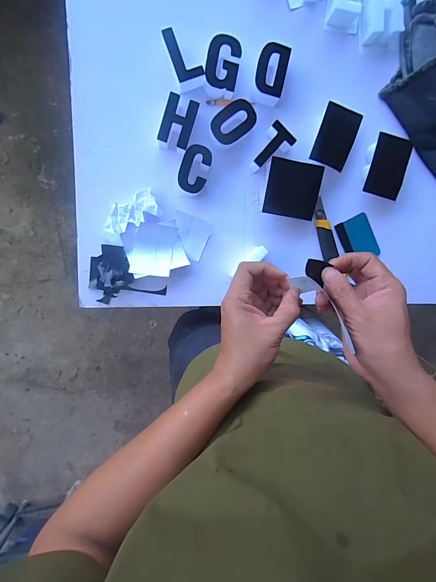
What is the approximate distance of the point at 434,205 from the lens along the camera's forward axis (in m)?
0.647

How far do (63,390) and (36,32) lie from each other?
1.432 meters

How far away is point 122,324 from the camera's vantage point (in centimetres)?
134.8

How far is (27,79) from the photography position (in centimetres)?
114.6

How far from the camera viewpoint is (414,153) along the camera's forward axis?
61.3 centimetres

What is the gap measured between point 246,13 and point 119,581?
785 mm

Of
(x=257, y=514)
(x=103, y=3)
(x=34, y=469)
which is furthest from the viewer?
(x=34, y=469)

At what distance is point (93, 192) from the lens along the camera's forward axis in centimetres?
56.8

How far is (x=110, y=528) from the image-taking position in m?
0.289

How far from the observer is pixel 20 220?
1.263 m

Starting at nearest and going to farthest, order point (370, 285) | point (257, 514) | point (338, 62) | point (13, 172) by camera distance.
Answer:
point (257, 514) → point (370, 285) → point (338, 62) → point (13, 172)

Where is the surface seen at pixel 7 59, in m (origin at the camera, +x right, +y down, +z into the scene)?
(-0.822, -0.902, 1.192)

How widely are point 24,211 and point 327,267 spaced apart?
133.8cm

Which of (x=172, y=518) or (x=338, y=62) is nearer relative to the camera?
(x=172, y=518)

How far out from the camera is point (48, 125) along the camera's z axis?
3.916 feet

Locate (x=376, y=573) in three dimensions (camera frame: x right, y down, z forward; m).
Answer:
(0.104, 0.185, 0.201)

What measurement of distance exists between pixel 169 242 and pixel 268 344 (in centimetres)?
34.0

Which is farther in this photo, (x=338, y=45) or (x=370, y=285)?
(x=338, y=45)

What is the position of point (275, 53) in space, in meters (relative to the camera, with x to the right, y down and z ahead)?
(0.100, -0.412, 0.531)

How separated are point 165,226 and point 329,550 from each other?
0.497 m

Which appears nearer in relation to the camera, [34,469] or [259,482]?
[259,482]

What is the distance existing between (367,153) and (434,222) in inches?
8.41

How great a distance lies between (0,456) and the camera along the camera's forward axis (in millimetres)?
1338
